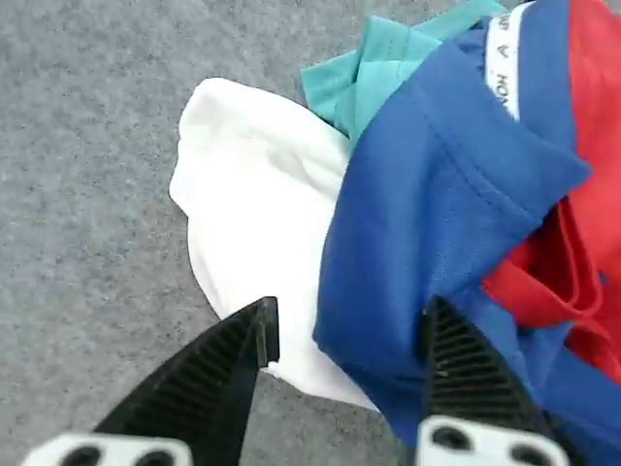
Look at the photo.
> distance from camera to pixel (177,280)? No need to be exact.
23 centimetres
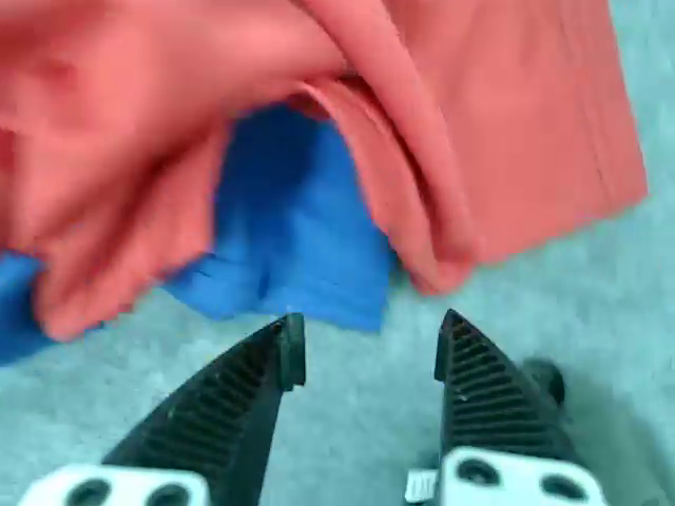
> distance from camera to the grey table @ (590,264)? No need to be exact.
21 centimetres
